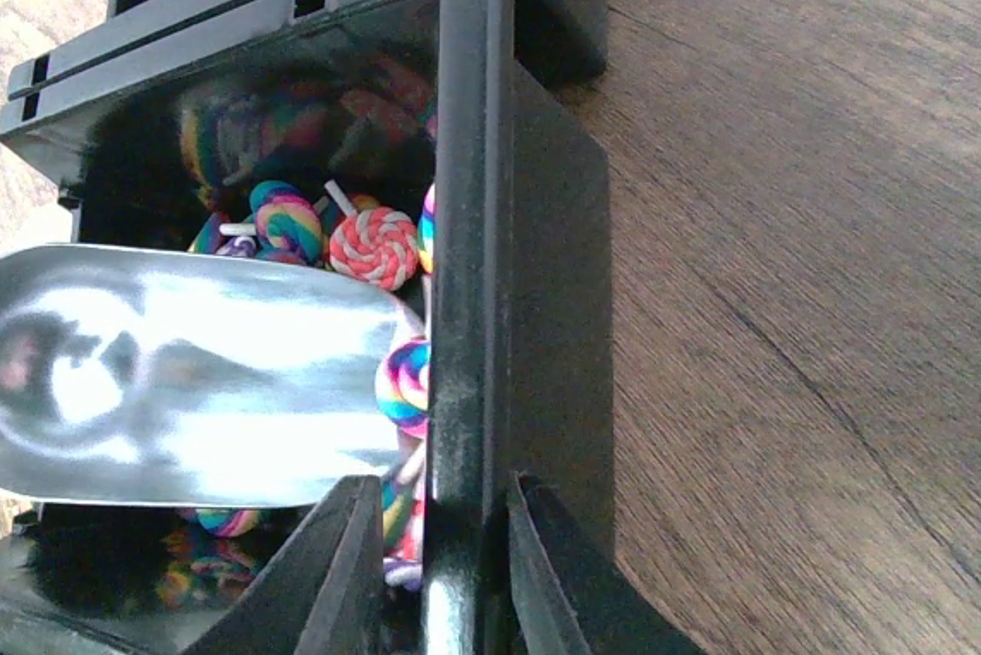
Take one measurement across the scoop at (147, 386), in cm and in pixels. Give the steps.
Actual size ≈ 5.7 cm
Edge pixels: (138, 504), (158, 252)
Apparent size = √((158 − 138)² + (504 − 252)²) = 253 px
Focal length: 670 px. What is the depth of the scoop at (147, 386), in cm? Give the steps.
Depth = focal length × actual size ÷ apparent size = 670 × 5.7 ÷ 253 = 15.1 cm
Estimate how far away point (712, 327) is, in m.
0.14
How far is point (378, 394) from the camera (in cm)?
15.1
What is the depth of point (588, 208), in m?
0.14
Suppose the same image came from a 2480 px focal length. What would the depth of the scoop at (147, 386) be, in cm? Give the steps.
Depth = focal length × actual size ÷ apparent size = 2480 × 5.7 ÷ 253 = 55.9 cm
